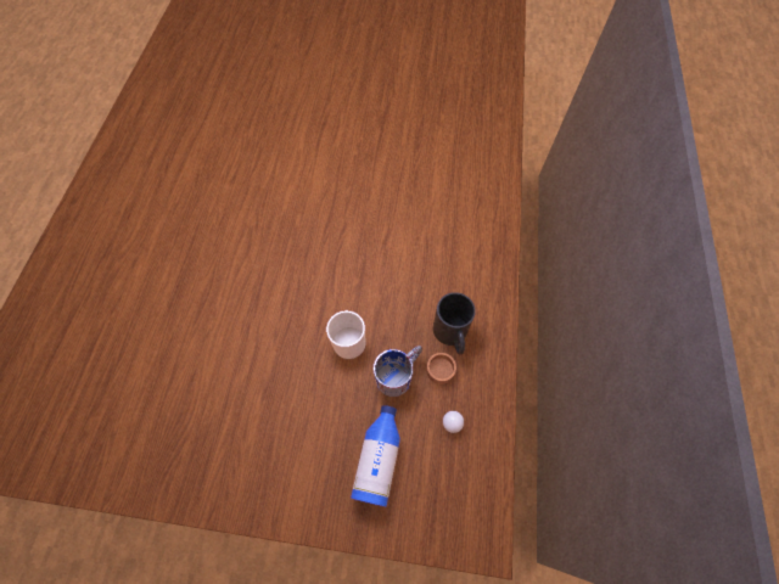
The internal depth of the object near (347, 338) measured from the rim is 78 millimeters.
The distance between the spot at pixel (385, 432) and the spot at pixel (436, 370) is 175 millimeters.
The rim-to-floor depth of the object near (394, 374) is 78 millimeters.
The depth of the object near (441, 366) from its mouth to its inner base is 22 millimeters.
